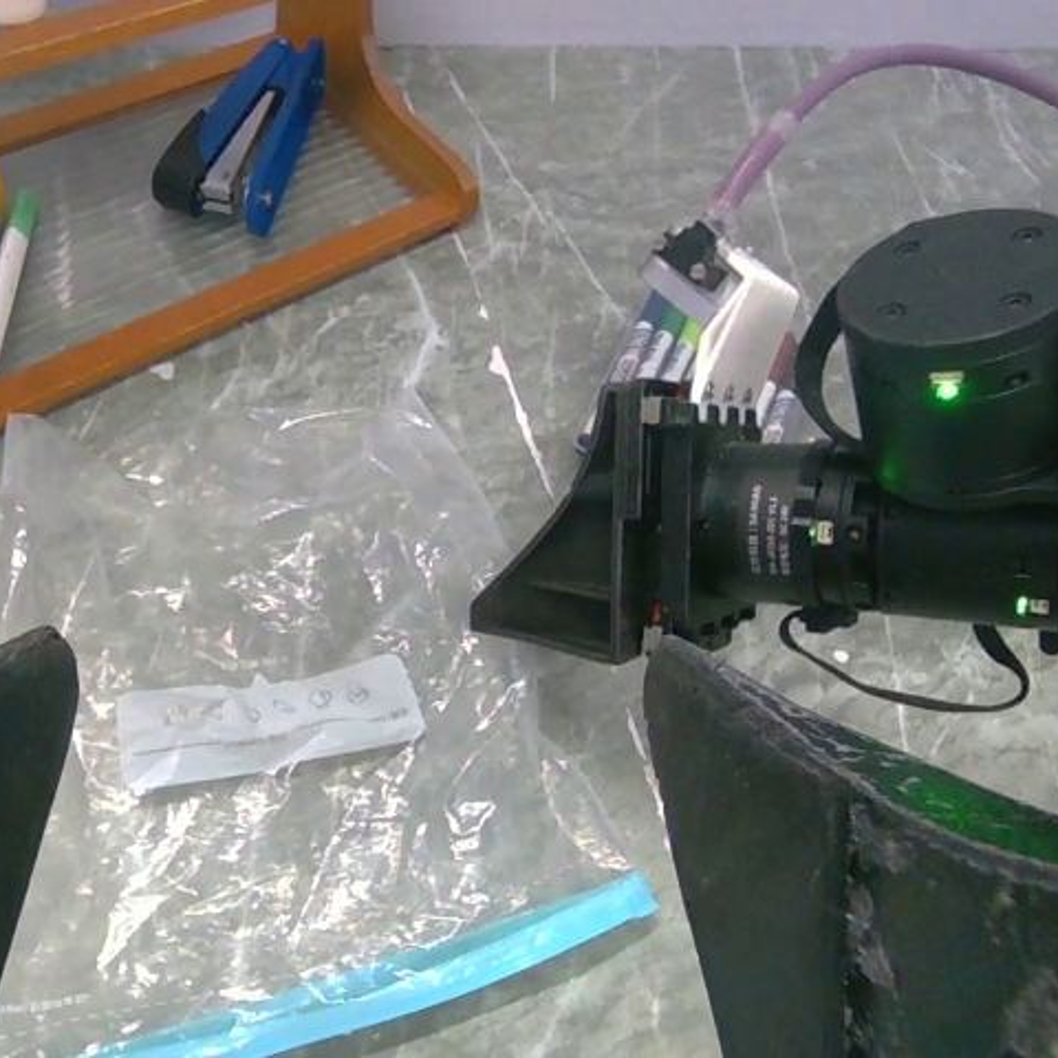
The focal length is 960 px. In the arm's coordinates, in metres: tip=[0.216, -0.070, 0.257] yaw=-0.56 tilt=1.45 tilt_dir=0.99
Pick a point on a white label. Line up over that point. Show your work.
White label: pixel (199, 732)
Going straight down, the gripper lands at: (282, 925)
Gap right in the image ≈ -0.039 m
Gap up in the image ≈ 0.074 m
Image right, in the arm's axes = (cos(yaw), sin(yaw)) = (cos(-0.56), sin(-0.56)) = (0.847, -0.531)
Image up, in the arm's axes = (-sin(yaw), cos(yaw)) = (0.531, 0.847)
Move = gap right × image right + gap up × image up = -0.039 × (0.847, -0.531) + 0.074 × (0.531, 0.847) = (0.006, 0.083) m
New position = tip + move = (0.216, -0.070) + (0.006, 0.083) = (0.222, 0.013) m
Distance to move = √(0.006² + 0.083²) = 0.083 m
Lined up before moving (within 0.02 m)? 0.083 ≥ 0.02, so no
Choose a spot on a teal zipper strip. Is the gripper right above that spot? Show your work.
Teal zipper strip: pixel (433, 975)
Going straight down, the gripper lands at: (282, 925)
Gap right in the image ≈ 0.057 m
Gap up in the image ≈ -0.017 m
Image right, in the arm's axes = (cos(yaw), sin(yaw)) = (cos(-0.56), sin(-0.56)) = (0.847, -0.531)
Image up, in the arm's axes = (-sin(yaw), cos(yaw)) = (0.531, 0.847)
Move = gap right × image right + gap up × image up = 0.057 × (0.847, -0.531) + (-0.017) × (0.531, 0.847) = (0.039, -0.045) m
New position = tip + move = (0.216, -0.070) + (0.039, -0.045) = (0.255, -0.115) m
Distance to move = √(0.039² + (-0.045)²) = 0.060 m
Lined up (within 0.02 m)? 0.060 ≥ 0.02, so no
